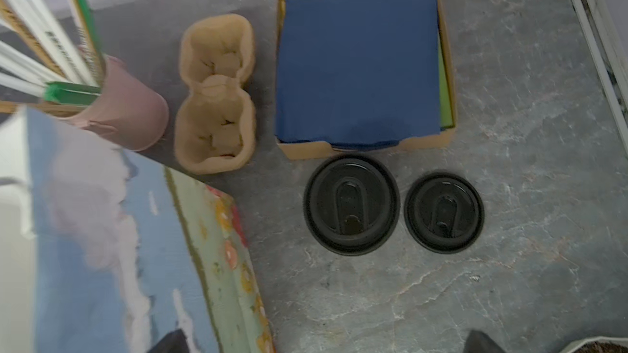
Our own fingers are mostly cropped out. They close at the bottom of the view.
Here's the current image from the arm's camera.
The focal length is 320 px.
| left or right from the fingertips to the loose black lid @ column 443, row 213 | right |
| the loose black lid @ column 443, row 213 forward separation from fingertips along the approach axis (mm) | 246 |
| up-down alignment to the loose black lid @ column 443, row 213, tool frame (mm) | down by 125 |
